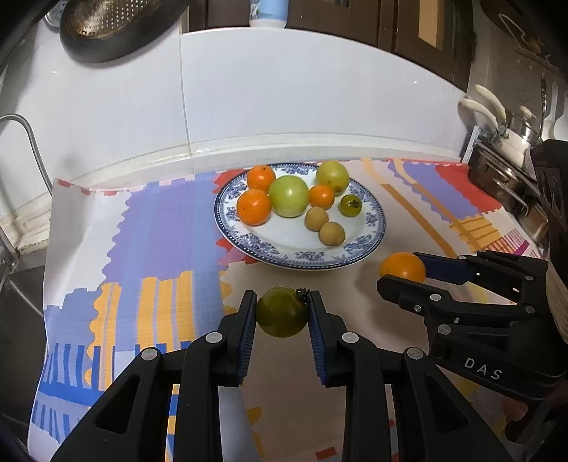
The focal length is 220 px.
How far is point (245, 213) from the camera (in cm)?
23.5
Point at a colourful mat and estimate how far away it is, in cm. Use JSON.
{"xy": [160, 231], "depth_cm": 24.4}
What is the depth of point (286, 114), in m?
0.31
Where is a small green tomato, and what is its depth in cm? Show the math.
Position in the image: (350, 205)
Edge pixels: (346, 216), (355, 194)
Apparent size = √((355 − 346)² + (216 − 194)²) = 24 px
Physical size ≈ 3.0 cm
Distance from the camera = focal length × physical size / apparent size = 220 × 3.0 / 24 = 27.5 cm
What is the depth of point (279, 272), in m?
0.21
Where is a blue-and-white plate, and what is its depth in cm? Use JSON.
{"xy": [369, 246], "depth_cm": 22.3}
